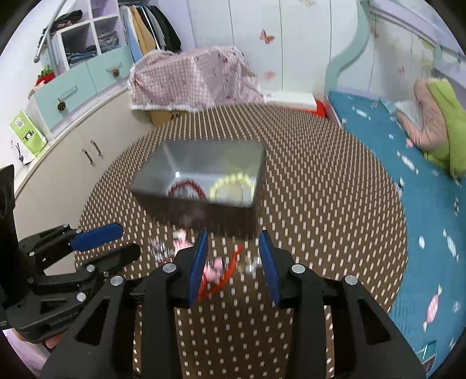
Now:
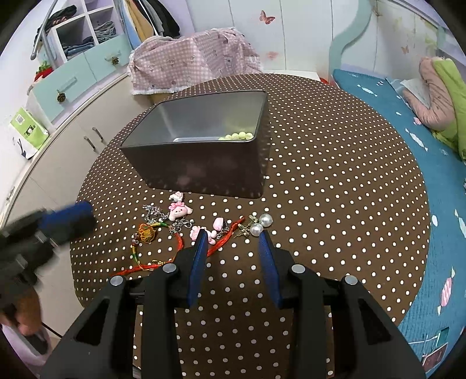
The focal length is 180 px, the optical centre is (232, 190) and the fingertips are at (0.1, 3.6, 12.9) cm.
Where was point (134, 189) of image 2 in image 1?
[139, 221]
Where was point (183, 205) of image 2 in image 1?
[187, 243]
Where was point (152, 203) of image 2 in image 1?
[158, 239]
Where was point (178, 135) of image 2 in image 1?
[179, 170]
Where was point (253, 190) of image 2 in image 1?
[248, 232]
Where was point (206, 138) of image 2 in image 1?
[206, 177]
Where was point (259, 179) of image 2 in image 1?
[255, 225]
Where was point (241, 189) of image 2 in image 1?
[237, 230]
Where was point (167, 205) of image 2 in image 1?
[171, 241]
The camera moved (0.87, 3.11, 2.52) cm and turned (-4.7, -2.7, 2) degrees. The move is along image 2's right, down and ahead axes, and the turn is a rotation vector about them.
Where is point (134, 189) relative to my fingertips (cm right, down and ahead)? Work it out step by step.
Same point in image 1: (139, 221)
Lens distortion: too large to triangulate
Depth ≈ 21.6 cm
Right of the camera ≈ -13.1 cm
Down from the camera ≈ -0.1 cm
Offset = (right, down, depth) - fingertips = (-13.1, -0.1, 21.6) - (0.1, 3.6, 12.9) = (-13.2, -3.7, 8.7) cm
Would the fingertips close on that exact spot? no
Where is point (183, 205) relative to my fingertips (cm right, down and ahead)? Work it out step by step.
Same point in image 1: (187, 243)
Lens distortion: too large to triangulate
Depth ≈ 17.6 cm
Right of the camera = (x - centre x) × depth / focal length = (183 - 232) × 17.6 / 180 = -4.8 cm
Down from the camera = (y - centre y) × depth / focal length = (205 - 190) × 17.6 / 180 = 1.5 cm
Offset = (right, down, depth) - fingertips = (-4.8, 1.5, 17.6) - (0.1, 3.6, 12.9) = (-4.9, -2.1, 4.7) cm
Would the fingertips close on that exact spot? no
